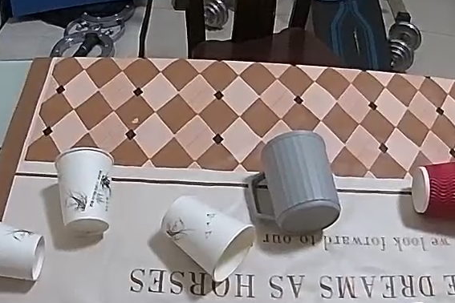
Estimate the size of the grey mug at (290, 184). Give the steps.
Actual span ~ 12.1 cm
Endpoints: (279, 136), (302, 233)
Span in the image = sqrt((302 - 279)**2 + (233 - 136)**2) = 100 px
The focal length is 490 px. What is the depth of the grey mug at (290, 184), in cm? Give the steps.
Distance = focal length * actual span / span in the image = 490 * 12.1 / 100 = 59.3 cm
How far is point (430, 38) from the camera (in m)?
2.012
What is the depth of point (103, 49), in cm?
127.2
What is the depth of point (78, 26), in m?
1.328
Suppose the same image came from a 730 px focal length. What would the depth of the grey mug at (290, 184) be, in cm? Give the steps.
Distance = focal length * actual span / span in the image = 730 * 12.1 / 100 = 88.3 cm
